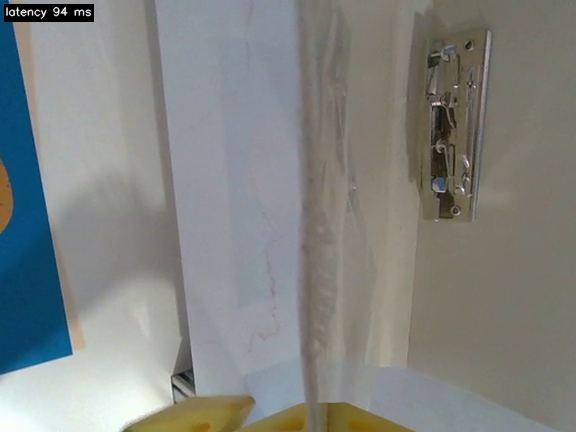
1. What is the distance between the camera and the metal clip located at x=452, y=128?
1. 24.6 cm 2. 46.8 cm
1. 24.6 cm
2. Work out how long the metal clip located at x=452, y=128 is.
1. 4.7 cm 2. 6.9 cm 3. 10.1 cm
3. 10.1 cm
